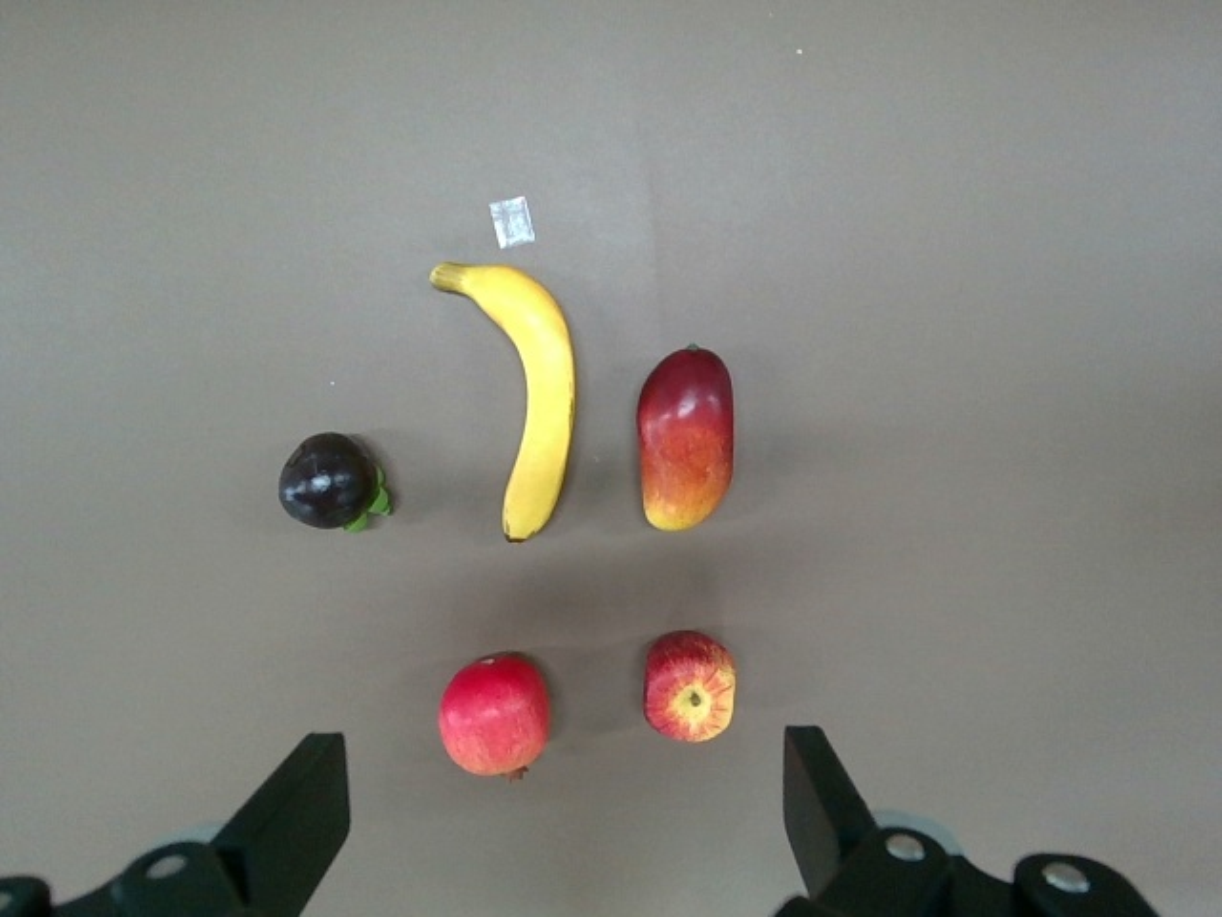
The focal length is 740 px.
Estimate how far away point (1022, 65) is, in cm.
48.2
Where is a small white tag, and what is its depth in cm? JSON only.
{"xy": [510, 214], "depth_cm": 48.7}
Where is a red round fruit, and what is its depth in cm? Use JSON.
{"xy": [493, 717], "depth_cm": 48.7}
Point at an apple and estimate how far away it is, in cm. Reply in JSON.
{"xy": [690, 667], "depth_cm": 49.2}
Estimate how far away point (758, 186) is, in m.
0.490
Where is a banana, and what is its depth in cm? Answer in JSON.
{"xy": [510, 297], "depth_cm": 47.0}
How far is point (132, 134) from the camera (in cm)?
46.8
